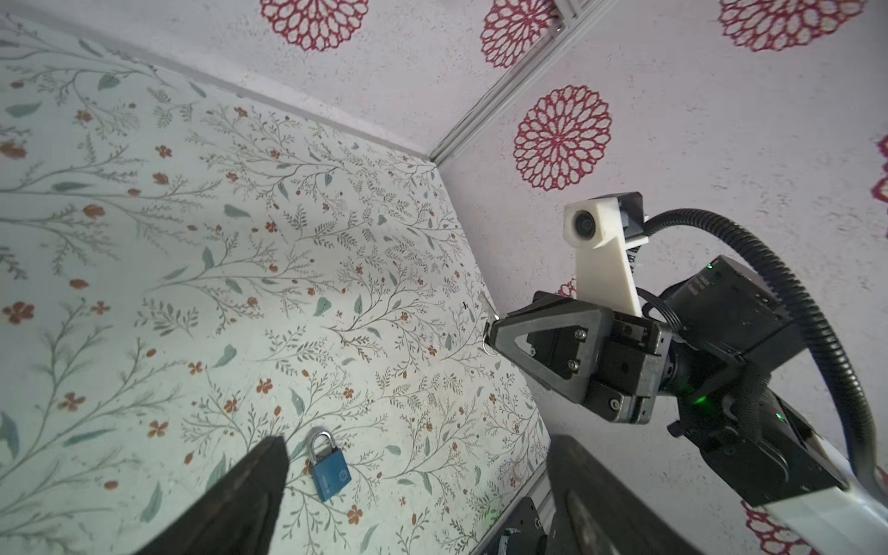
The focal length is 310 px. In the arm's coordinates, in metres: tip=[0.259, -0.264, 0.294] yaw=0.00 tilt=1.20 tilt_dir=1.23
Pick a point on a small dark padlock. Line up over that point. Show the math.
Small dark padlock: at (331, 475)
Where the gripper would land: (196, 491)
Offset right in the image: about 0.120 m
Offset up in the image: about 0.016 m
Image right, in the arm's axes = (cos(yaw), sin(yaw)) = (cos(0.00), sin(0.00)) = (1.000, 0.000)
Image up, in the arm's axes = (-sin(yaw), cos(yaw)) = (0.000, 1.000)
Move = offset right * image right + offset up * image up = 0.120 * (1.000, 0.000) + 0.016 * (0.000, 1.000) = (0.120, 0.016) m
Target = tip + move = (0.259, -0.264) + (0.120, 0.016) = (0.379, -0.248) m
Length of the move = sqrt(0.120^2 + 0.016^2) = 0.121 m
Lined up to begin with (within 0.02 m)? 0.121 >= 0.02, so no
